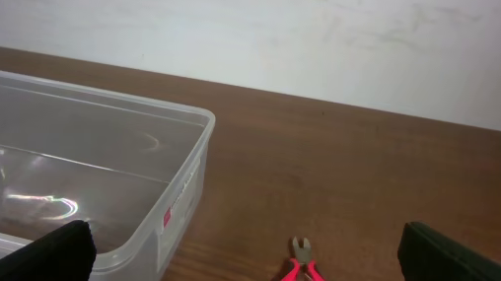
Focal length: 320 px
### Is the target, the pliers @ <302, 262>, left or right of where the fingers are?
right

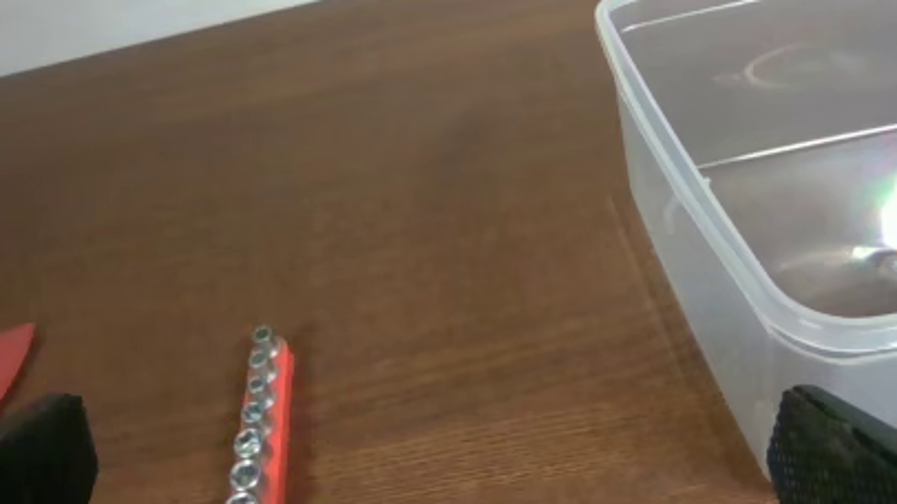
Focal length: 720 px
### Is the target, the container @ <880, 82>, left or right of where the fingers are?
right

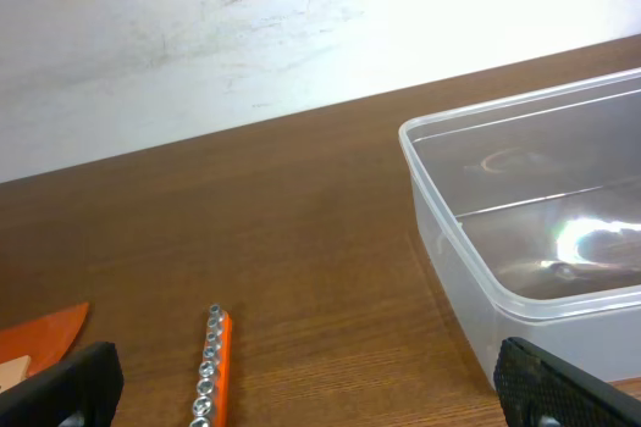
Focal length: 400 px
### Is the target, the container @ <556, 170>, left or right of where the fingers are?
right

